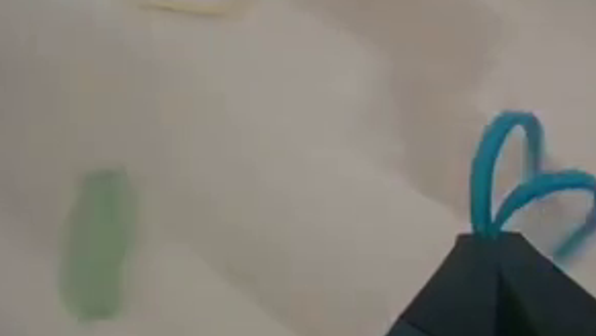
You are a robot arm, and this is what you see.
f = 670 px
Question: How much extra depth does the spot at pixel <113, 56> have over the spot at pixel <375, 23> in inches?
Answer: 2.1 in.

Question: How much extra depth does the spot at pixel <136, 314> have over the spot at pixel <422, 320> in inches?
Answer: 11.3 in.

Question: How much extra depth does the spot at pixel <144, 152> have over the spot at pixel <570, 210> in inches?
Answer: 3.5 in.

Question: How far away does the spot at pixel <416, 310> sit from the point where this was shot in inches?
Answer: 3.0 in.

